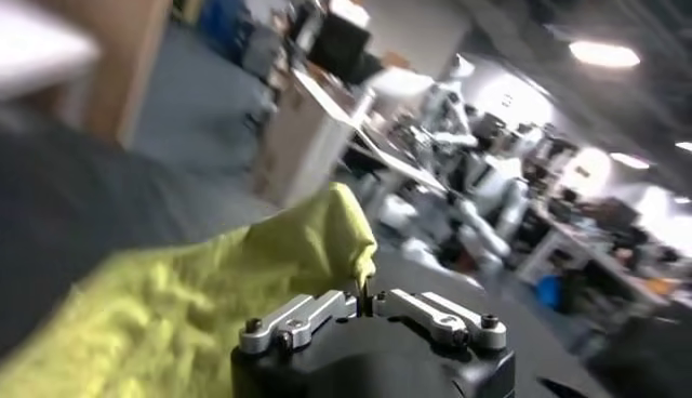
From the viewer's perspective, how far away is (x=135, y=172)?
0.400 m

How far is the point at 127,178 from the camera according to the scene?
38.3cm

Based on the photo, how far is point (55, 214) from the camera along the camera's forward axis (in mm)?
298

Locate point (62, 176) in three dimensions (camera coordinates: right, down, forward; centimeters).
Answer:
(-26.9, -2.2, 33.2)

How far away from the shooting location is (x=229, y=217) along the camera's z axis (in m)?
0.438

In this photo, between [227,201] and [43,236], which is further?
[227,201]

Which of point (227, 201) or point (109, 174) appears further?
point (227, 201)

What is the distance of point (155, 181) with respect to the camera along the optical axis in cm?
40.7

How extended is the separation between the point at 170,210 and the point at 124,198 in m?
0.044

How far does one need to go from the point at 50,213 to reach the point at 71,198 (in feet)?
0.089

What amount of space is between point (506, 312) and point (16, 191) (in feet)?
2.679

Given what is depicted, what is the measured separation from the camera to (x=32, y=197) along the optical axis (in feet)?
0.980

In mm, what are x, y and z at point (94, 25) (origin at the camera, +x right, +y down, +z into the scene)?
(-624, -432, 870)

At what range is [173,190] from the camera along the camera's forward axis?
41.3 cm

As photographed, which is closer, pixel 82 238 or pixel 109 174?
pixel 82 238

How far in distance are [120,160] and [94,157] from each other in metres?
0.025

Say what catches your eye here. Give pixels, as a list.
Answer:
- yellow fabric (185,303)

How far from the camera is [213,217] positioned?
0.419 metres
